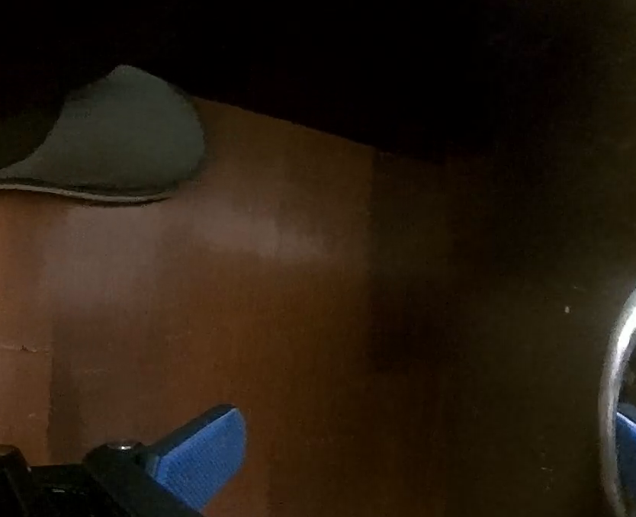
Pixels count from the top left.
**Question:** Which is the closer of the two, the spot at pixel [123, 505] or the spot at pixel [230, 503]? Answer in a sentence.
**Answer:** Between the spot at pixel [230, 503] and the spot at pixel [123, 505], the nearer to the camera turns out to be the spot at pixel [123, 505].

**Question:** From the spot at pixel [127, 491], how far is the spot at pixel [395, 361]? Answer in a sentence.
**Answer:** Measured point to point, the spot at pixel [127, 491] and the spot at pixel [395, 361] are 483 millimeters apart.

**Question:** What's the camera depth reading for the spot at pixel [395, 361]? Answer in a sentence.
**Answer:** From the lens, the spot at pixel [395, 361] is about 546 millimeters away.

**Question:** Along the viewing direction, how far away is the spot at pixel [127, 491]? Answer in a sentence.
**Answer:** The estimated depth of the spot at pixel [127, 491] from the camera is 79 millimeters.

